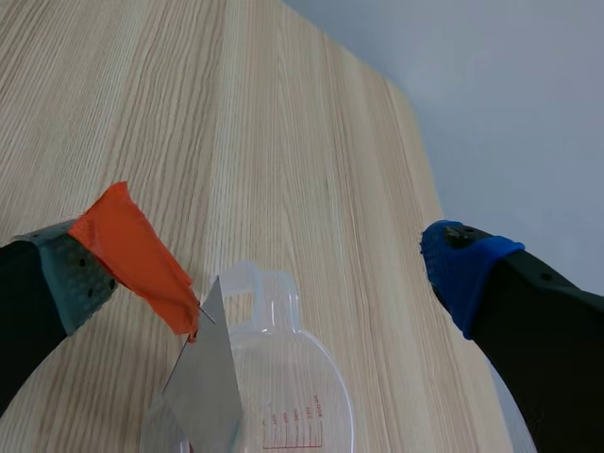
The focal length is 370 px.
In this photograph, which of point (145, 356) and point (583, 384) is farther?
point (145, 356)

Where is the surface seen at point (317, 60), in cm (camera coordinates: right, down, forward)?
(1.5, -23.8, 53.6)

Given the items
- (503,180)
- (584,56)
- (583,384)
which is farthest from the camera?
(503,180)

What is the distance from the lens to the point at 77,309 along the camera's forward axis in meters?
0.094

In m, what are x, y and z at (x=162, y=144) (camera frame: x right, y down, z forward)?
(-0.117, -0.064, 0.298)

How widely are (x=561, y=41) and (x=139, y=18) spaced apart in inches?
23.74

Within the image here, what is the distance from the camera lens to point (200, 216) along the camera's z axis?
11.48 inches

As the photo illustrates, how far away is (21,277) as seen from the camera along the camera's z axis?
7.6cm

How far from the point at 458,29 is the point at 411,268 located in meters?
0.430

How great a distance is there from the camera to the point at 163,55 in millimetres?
342

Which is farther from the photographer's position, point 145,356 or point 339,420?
point 145,356

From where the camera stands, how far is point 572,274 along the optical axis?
0.761 meters

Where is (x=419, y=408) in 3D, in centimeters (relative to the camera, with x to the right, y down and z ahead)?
(10.9, 17.9, 35.6)

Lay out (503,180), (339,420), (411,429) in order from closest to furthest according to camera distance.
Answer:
(339,420)
(411,429)
(503,180)

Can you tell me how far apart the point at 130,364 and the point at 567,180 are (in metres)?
0.755

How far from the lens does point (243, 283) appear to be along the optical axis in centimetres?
29.0

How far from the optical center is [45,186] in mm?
227

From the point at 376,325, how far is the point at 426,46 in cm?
51.8

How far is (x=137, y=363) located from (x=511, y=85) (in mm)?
687

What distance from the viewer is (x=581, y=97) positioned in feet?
1.946

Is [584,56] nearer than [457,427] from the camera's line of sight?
No

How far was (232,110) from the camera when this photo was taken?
1.214ft

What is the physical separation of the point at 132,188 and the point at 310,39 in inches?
15.98
